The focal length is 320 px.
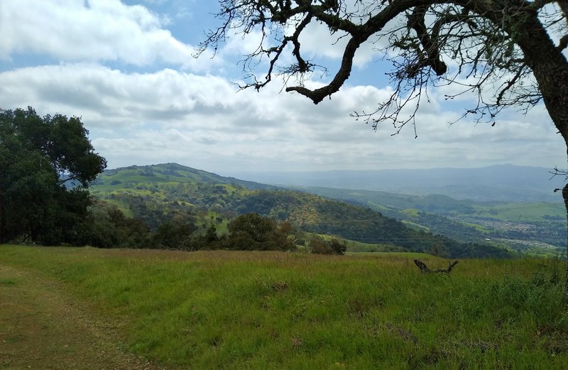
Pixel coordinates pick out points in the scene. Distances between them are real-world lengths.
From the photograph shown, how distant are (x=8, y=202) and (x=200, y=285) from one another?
29551mm

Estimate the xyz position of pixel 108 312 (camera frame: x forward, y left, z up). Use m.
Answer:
(8.88, 4.92, -3.59)

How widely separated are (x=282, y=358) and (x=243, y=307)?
232cm

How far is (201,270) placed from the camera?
34.8 ft

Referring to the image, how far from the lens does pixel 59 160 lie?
111ft

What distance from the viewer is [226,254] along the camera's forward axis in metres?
16.4

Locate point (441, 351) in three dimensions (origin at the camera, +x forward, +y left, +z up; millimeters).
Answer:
(4293, -2137, -2258)

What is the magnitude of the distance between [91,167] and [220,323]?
33528 millimetres

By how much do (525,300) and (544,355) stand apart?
151 cm

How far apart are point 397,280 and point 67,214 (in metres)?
34.9

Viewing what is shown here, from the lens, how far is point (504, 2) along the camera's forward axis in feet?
13.9

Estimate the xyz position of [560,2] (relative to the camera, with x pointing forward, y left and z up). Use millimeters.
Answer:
(4250, -3721, 2455)

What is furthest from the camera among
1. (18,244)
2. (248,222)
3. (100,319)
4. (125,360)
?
(248,222)

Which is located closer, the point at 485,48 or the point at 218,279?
the point at 485,48

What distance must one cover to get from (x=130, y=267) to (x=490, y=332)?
1227 cm

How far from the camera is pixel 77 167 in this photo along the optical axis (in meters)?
33.8

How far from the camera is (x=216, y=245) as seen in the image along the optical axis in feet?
147

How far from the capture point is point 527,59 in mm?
4938

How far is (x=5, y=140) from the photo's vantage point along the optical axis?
94.4 ft

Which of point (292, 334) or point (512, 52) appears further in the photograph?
point (292, 334)

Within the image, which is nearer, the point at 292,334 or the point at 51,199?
the point at 292,334

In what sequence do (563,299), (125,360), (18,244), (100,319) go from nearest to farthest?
(563,299) → (125,360) → (100,319) → (18,244)

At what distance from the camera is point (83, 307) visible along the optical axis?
953 centimetres
